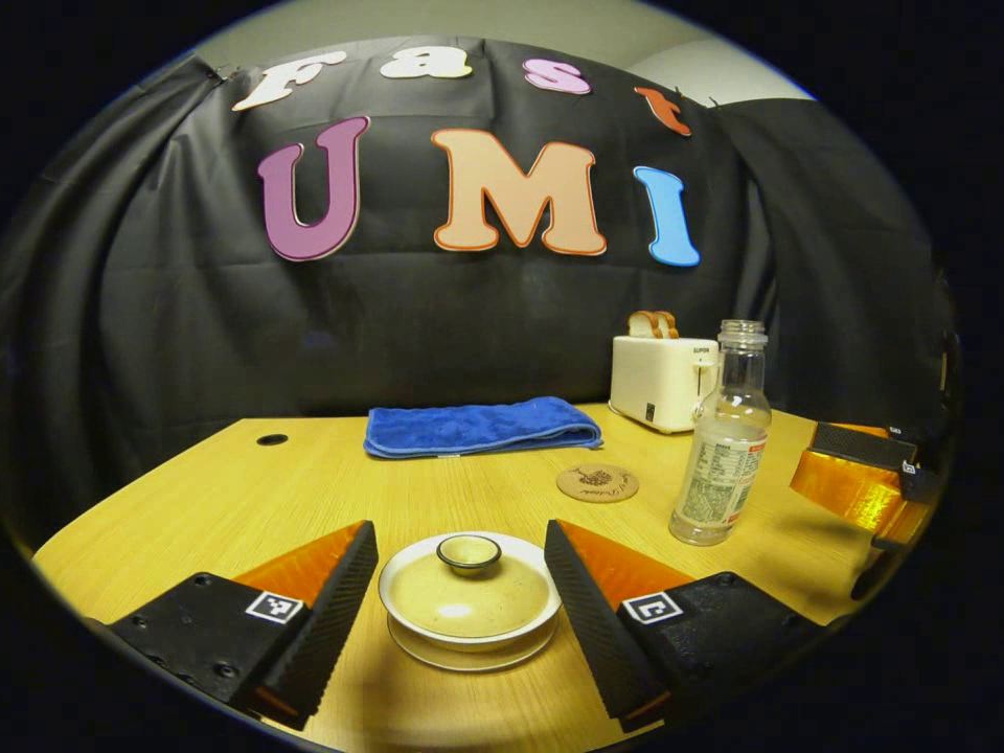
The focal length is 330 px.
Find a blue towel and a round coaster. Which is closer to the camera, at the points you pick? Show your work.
Blue towel: at (534, 425), depth: about 48.8 cm
Round coaster: at (595, 482), depth: about 33.7 cm
Comparison: 33.7 < 48.8
Answer: round coaster
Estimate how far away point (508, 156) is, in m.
0.524
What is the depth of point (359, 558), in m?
0.117
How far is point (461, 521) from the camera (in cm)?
28.8
